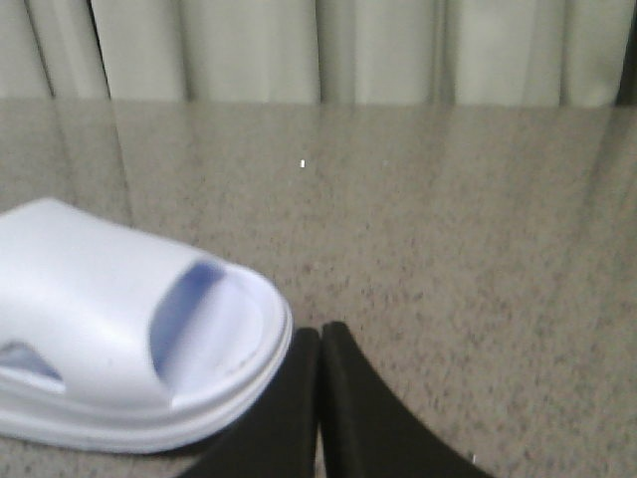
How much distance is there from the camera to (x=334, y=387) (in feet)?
0.280

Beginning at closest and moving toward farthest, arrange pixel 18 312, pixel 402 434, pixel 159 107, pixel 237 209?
pixel 402 434 → pixel 18 312 → pixel 237 209 → pixel 159 107

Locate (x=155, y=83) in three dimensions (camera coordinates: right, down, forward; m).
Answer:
(-0.207, -0.181, 0.610)

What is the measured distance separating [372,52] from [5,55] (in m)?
0.448

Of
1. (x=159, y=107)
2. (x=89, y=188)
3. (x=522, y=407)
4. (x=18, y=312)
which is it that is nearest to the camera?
(x=18, y=312)

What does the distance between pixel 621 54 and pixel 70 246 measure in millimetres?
622

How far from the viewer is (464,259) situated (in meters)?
0.290

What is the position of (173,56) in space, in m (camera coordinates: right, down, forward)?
(-0.181, -0.209, 0.596)

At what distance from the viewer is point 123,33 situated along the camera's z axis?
58.1cm

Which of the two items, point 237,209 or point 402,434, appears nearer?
point 402,434

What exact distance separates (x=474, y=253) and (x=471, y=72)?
0.376 m

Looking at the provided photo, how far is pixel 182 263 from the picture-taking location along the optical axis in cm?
20.8

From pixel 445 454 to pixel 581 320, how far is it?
0.208 meters

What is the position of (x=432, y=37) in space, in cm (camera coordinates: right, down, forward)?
(13.1, -22.9, 58.6)

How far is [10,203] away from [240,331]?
25.4 centimetres

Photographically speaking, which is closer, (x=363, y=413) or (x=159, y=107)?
(x=363, y=413)

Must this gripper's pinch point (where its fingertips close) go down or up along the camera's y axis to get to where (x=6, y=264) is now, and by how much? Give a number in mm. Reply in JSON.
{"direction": "up", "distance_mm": 19}

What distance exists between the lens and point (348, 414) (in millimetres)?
76

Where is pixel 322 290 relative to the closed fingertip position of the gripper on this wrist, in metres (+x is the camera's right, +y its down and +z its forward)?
(0.000, 0.001, 0.144)

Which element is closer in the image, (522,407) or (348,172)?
(522,407)

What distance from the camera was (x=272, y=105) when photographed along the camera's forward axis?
1.977ft

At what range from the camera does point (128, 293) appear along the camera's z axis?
182 mm

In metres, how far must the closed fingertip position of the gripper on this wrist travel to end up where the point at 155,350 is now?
0.091

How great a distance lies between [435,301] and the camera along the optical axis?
0.253 meters

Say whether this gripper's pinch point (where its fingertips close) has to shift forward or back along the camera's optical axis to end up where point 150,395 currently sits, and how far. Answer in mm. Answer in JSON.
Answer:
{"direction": "forward", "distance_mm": 46}

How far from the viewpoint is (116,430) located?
16.9cm

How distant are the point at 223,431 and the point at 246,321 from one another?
0.045 metres
